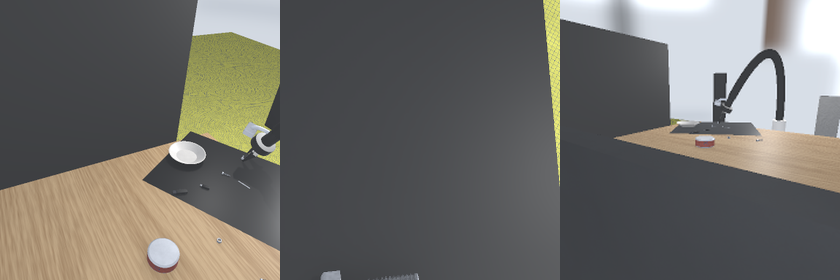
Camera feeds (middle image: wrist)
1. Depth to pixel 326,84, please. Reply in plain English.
13.0 cm or so.
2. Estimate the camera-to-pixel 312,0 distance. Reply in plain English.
Around 13.5 cm.
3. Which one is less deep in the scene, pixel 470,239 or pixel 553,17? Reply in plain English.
Pixel 470,239 is the nearer one.
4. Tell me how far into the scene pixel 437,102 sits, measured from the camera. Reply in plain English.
Approximately 13.3 cm.
